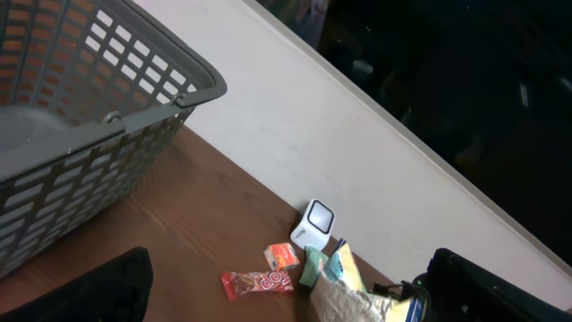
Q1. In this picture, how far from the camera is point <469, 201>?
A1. 0.798 meters

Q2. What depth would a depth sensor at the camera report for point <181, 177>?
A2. 0.650 meters

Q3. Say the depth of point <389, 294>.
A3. 0.461 meters

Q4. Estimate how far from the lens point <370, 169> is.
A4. 0.801 meters

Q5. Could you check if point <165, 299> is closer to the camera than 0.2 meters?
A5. Nope

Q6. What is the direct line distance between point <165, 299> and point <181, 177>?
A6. 0.282 meters

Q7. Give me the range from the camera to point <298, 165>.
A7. 0.822 meters

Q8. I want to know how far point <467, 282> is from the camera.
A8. 0.075 meters

